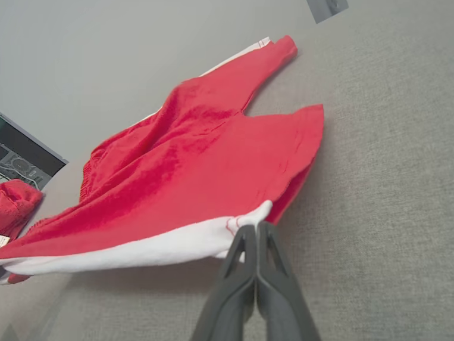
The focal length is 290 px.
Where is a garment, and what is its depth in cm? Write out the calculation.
Position in the image: (196, 174)
Edge pixels: (27, 274), (292, 113)
Size in the image = sqrt((292 - 27)^2 + (274 - 113)^2) = 310 px
Physical size: about 25.9 cm
Distance = focal length * physical size / size in the image = 290 * 25.9 / 310 = 24.2 cm
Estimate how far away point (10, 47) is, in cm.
74.5
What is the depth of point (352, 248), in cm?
15.8
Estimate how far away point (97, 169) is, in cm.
34.0
